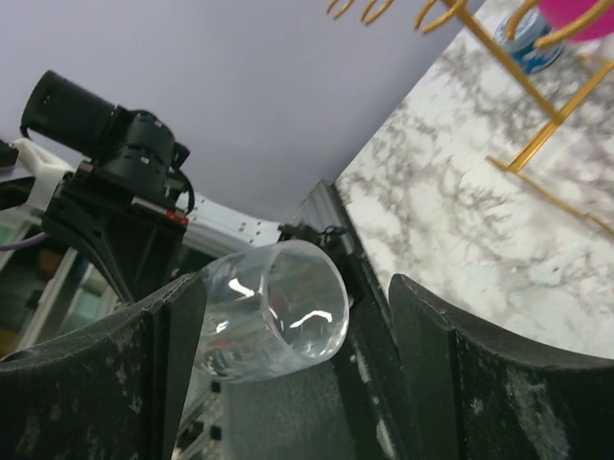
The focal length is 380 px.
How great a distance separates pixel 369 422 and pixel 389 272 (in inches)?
9.02

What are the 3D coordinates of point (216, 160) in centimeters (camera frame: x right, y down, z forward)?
(-21.7, -16.8, 87.3)

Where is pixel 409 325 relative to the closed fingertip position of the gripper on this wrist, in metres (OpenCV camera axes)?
(0.037, 0.009, -0.033)

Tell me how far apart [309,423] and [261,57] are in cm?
69.7

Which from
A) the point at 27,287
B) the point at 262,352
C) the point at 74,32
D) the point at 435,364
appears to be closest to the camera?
the point at 435,364

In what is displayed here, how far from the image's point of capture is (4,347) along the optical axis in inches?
76.91

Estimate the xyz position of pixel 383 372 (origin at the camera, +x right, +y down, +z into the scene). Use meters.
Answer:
(0.108, 0.206, 0.551)

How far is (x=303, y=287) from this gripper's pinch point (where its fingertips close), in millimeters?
41

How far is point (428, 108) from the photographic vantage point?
0.723 meters

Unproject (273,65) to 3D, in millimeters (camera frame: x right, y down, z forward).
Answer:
(-74, -345, 772)

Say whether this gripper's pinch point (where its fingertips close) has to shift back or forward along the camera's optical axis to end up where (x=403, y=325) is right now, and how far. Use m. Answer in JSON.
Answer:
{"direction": "back", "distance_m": 0.026}

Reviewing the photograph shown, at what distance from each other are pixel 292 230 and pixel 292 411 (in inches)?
13.00

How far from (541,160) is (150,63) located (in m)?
0.704

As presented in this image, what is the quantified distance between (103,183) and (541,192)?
48.3 centimetres

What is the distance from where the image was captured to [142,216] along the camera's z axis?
0.307 meters

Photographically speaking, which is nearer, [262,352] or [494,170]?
[262,352]

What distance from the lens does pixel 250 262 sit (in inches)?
7.12

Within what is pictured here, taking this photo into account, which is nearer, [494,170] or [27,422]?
[27,422]

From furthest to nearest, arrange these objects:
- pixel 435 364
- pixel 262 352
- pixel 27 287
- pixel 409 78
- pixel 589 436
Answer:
pixel 27 287
pixel 409 78
pixel 262 352
pixel 435 364
pixel 589 436

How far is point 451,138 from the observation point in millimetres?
638

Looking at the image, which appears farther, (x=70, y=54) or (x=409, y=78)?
(x=409, y=78)

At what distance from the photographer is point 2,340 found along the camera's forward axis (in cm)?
197.6

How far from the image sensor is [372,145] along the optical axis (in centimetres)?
83.2

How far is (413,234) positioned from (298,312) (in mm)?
469

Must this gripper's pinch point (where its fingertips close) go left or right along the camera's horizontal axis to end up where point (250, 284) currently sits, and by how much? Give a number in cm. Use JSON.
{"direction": "left", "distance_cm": 2.1}

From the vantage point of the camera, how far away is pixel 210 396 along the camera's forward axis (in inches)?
36.74

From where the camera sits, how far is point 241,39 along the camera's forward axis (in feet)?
2.407
